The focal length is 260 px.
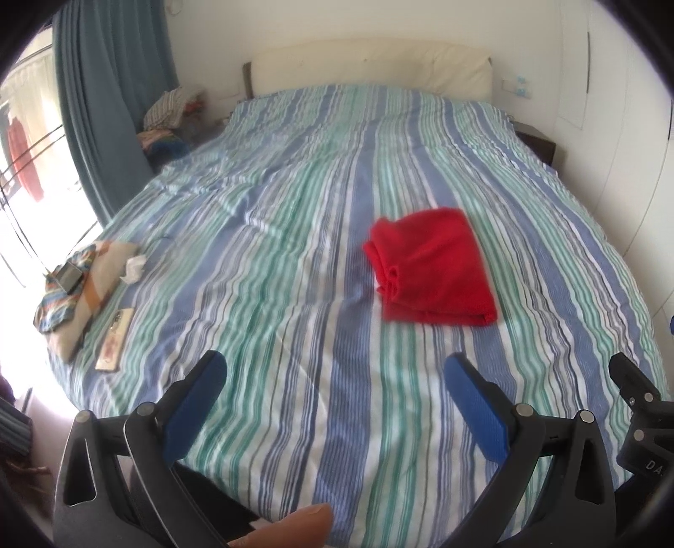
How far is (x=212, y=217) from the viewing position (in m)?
0.621

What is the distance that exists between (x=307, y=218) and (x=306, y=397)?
0.383 metres

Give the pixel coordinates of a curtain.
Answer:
(101, 97)

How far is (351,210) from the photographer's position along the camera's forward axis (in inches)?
22.08

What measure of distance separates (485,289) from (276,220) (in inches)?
17.45

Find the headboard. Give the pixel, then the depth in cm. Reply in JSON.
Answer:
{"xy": [371, 63], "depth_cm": 118.4}

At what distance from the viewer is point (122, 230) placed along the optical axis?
672 millimetres

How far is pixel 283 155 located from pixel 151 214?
1.711 feet

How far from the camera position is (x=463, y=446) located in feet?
0.754

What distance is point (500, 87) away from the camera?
4.068 feet

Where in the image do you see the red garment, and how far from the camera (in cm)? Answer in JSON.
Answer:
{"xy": [430, 270], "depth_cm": 38.4}

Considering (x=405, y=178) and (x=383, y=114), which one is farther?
(x=383, y=114)

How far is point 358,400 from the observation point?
0.288 m

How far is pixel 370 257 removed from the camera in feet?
1.403

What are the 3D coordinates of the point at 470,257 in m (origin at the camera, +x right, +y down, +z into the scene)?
(0.225, -0.035, 0.388)

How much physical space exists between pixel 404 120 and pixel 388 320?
3.785ft

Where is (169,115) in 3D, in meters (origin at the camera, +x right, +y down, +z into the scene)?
(-1.210, -1.204, 1.353)

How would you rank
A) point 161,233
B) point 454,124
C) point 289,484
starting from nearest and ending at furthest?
point 289,484
point 161,233
point 454,124

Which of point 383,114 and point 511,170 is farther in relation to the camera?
point 383,114

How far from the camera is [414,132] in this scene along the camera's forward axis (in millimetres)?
989
